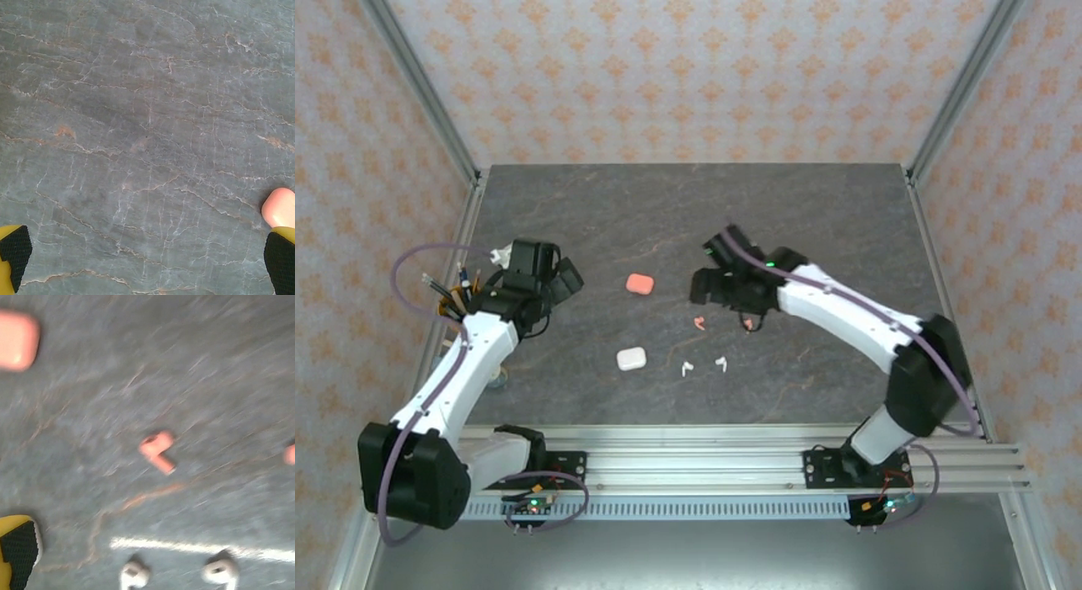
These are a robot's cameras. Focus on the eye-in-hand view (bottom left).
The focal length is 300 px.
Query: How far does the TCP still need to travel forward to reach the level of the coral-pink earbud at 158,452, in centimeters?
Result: 11.9 centimeters from the fingertips.
